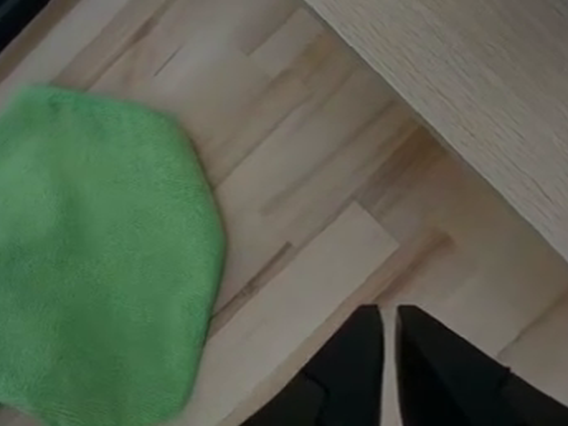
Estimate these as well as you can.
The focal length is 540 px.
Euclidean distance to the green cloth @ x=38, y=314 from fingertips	28.5 cm.
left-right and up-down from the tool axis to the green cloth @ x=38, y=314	19.3 cm left / 9.4 cm down.
